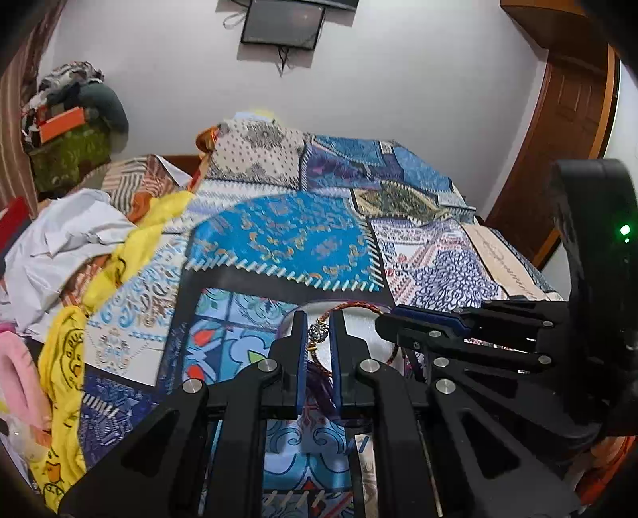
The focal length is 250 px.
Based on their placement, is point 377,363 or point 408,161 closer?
point 377,363

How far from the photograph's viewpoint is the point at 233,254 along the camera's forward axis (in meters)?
0.237

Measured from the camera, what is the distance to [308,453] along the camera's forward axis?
123mm

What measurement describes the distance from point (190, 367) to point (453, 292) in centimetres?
25.4

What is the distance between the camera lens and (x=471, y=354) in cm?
9.0

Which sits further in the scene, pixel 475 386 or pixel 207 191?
pixel 207 191

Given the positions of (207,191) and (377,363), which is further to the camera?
(207,191)

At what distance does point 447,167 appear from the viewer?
1649mm

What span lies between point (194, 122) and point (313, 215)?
4.257 feet

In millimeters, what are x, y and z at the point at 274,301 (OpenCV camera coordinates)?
(-41, 40, 217)

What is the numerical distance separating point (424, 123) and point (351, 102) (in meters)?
0.549

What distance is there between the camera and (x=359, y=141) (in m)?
0.825

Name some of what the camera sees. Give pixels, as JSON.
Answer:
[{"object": "small silver ornament", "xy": [318, 331]}]

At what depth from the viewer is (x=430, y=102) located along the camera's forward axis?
127.8cm

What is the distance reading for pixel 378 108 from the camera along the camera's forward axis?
1297mm

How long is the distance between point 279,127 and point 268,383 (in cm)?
64.3

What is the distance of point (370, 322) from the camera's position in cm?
19.5

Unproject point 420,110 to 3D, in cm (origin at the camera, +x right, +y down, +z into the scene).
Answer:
(67.1, -97.5, 131.6)
